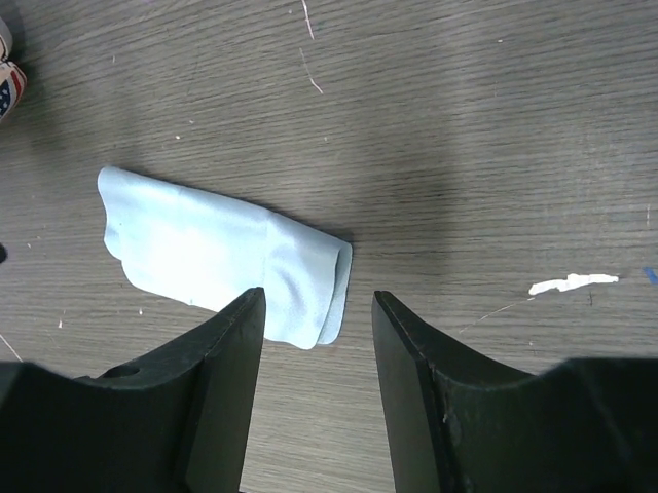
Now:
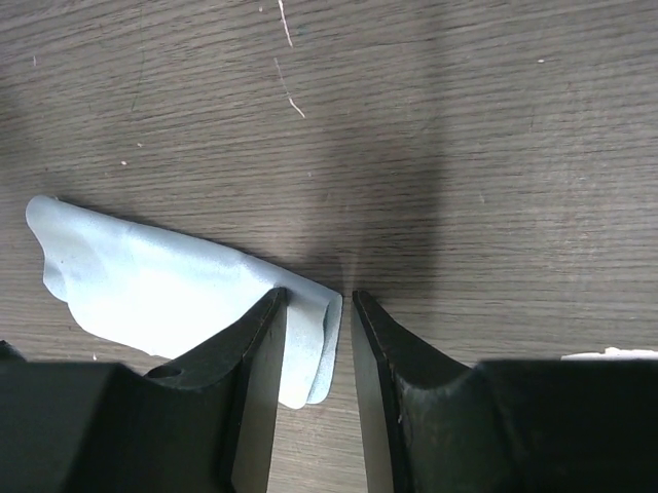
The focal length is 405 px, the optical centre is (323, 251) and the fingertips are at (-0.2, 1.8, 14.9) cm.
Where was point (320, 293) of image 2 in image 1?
[332, 244]
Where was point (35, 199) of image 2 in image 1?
[104, 170]
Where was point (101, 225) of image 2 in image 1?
[156, 190]
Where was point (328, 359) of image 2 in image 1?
[339, 302]
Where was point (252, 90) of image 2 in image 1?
[282, 74]
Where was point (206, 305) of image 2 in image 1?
[238, 257]
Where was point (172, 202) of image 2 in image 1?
[215, 168]
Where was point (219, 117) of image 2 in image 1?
[255, 96]
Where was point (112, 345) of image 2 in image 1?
[157, 299]
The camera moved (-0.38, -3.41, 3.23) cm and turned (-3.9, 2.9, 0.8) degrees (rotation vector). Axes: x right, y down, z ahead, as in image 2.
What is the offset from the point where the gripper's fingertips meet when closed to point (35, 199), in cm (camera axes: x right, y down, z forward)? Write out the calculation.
In image 1: (104, 170)
Lens distortion: small
Corrected for the turn = (104, 170) rotated by (3.9, -2.9, -0.8) degrees = (71, 141)
Parallax in y = 141 - 199 = -58 px
Pixels from centre = 141 - 251 = -110 px
Depth = (focal length × move down - pixels from centre × move ahead) / parallax = (405 × (-3.41) - (-110) × 3.23) / (-58) = (-1381.05 - (-355.3)) / (-58) = -1025.75 / (-58) = 17.7 cm
Right of the camera ≈ -12.8 cm
Down from the camera ≈ -2.3 cm
From the fingertips = (right, down, depth) - fingertips = (-12.8, -2.3, 17.7) - (-0.2, 1.8, 14.9) = (-12.6, -4.1, 2.8) cm
Would closing now pinch that exact spot? no
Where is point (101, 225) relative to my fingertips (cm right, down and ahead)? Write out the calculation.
In image 1: (156, 190)
Lens distortion: small
Corrected for the turn = (156, 190) rotated by (3.9, -2.9, -0.8) degrees = (128, 162)
Parallax in y = 162 - 225 = -63 px
Pixels from centre = 162 - 251 = -89 px
Depth = (focal length × move down - pixels from centre × move ahead) / parallax = (405 × (-3.41) - (-89) × 3.23) / (-63) = (-1381.05 - (-287.47)) / (-63) = -1093.58 / (-63) = 17.4 cm
Right of the camera = (x - centre x) × depth / focal length = (101 - 323) × 17.4 / 405 = -9.5 cm
Down from the camera = (y - centre y) × depth / focal length = (225 - 251) × 17.4 / 405 = -1.1 cm
From the fingertips = (right, down, depth) - fingertips = (-9.5, -1.1, 17.4) - (-0.2, 1.8, 14.9) = (-9.3, -2.9, 2.5) cm
Would closing now pinch that exact spot? no
